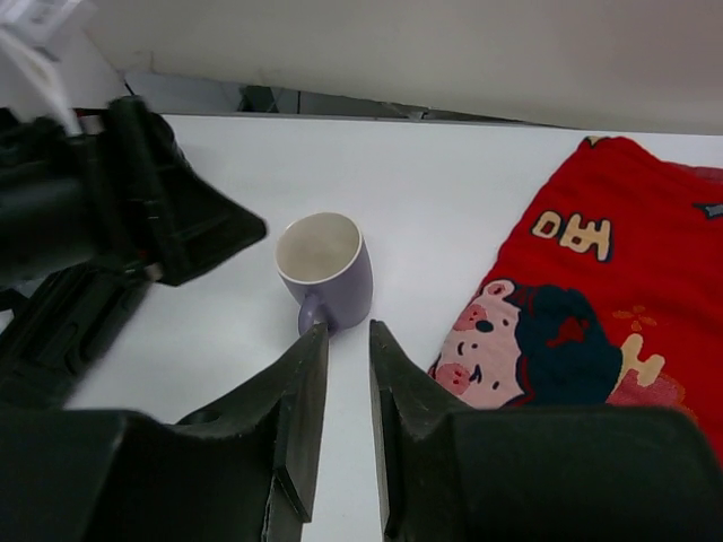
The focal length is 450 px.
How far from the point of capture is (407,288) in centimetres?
46.3

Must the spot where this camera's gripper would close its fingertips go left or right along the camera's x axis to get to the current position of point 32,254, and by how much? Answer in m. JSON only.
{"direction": "left", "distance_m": 0.151}

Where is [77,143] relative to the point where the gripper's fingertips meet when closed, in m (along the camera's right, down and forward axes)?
(-0.134, -0.083, 0.066)

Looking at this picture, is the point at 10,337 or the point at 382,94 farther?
the point at 382,94

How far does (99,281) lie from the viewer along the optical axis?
0.448 meters

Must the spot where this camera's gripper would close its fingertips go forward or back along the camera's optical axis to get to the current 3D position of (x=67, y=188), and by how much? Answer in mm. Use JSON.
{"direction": "forward", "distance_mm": 68}

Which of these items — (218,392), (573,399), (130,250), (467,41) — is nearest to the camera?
(130,250)

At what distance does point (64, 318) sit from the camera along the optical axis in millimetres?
416

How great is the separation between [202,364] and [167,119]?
1.626ft

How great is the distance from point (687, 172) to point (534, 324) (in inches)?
9.35

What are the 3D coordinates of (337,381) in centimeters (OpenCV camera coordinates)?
(-2.5, 10.0, 41.7)

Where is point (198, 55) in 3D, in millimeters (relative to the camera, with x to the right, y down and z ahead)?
(-280, -370, 750)

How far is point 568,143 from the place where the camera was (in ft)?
1.774

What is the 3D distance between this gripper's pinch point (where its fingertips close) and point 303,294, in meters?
0.232

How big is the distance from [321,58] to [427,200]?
0.299m

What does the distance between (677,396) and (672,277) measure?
110mm

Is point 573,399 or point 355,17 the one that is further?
point 355,17

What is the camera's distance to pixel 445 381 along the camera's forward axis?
36.7cm

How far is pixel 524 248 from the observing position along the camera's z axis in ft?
1.431

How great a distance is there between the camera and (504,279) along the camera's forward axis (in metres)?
0.419

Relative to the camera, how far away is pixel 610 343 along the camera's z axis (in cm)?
36.4

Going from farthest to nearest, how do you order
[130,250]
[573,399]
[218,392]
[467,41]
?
1. [467,41]
2. [218,392]
3. [573,399]
4. [130,250]

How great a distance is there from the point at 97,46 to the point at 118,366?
67.5cm

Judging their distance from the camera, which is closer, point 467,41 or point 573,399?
point 573,399

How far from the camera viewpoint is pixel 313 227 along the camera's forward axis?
0.417m

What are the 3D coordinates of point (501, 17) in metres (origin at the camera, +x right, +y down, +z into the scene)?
(0.160, -0.299, 0.514)

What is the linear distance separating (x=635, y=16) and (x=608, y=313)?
324mm
